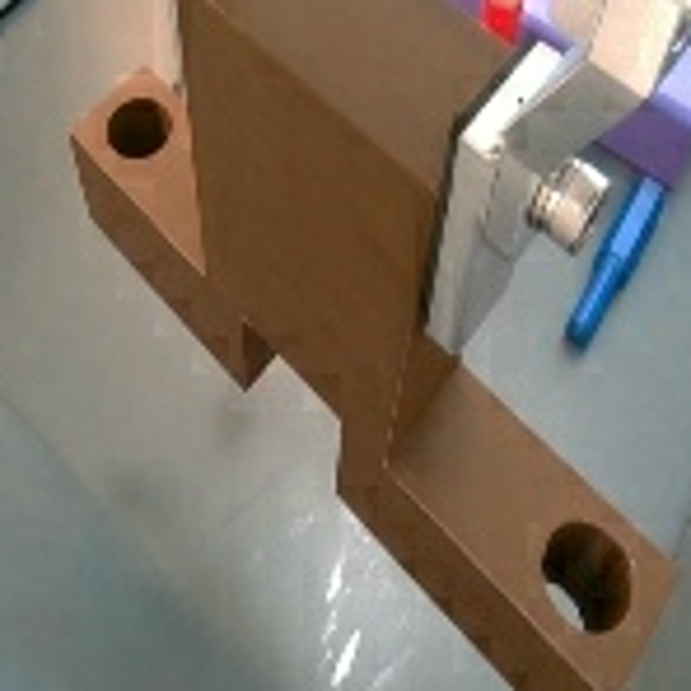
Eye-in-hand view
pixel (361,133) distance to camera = 4 inches
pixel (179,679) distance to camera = 13 inches
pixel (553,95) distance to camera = 4 inches
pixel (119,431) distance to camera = 16 inches
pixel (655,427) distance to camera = 17 inches
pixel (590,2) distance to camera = 4 inches
